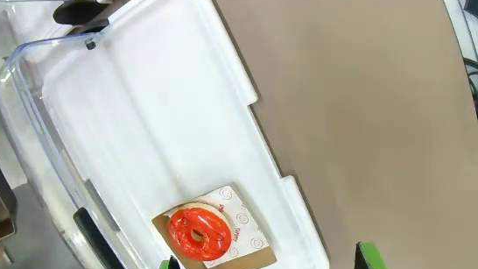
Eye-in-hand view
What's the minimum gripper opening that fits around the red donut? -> 3.5in
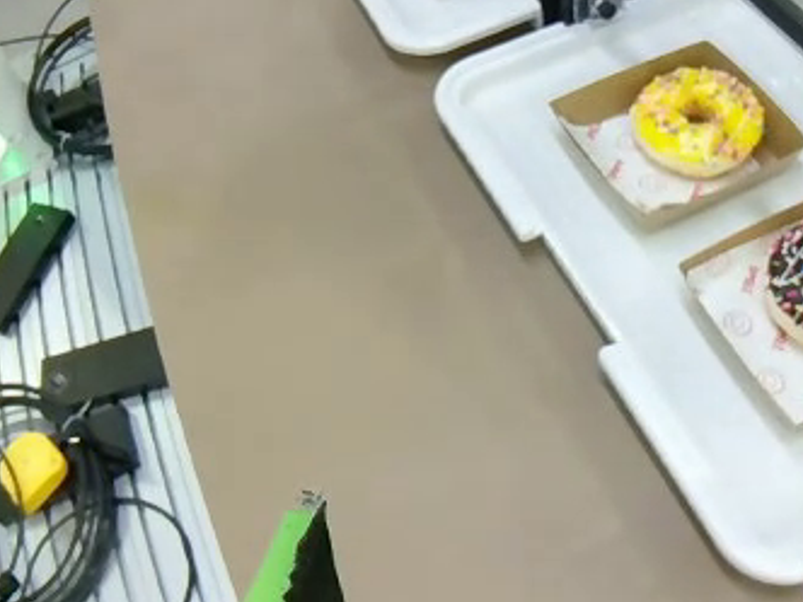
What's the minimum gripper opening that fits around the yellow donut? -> 3.6in
